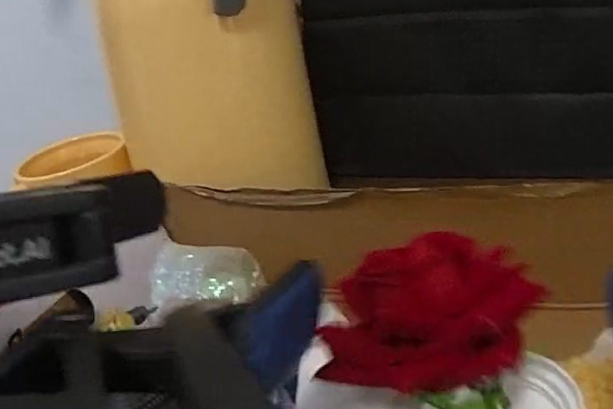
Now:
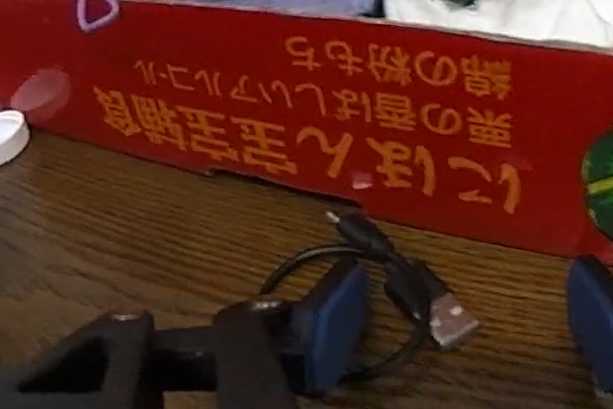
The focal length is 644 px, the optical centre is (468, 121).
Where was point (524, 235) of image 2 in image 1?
out of view
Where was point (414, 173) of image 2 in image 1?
out of view
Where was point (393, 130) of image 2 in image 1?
out of view
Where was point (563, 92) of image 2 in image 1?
out of view
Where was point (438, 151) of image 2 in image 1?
out of view
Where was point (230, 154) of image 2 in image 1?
out of view
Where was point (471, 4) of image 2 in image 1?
out of view
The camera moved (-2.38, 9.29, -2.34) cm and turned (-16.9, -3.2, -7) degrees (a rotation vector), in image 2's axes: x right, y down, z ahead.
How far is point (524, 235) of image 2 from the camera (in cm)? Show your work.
Match in image 1: out of view, so can't triangulate
Estimated depth ~ 17.7 cm
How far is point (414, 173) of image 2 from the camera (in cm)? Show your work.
Match in image 1: out of view, so can't triangulate
Estimated depth ~ 17.5 cm
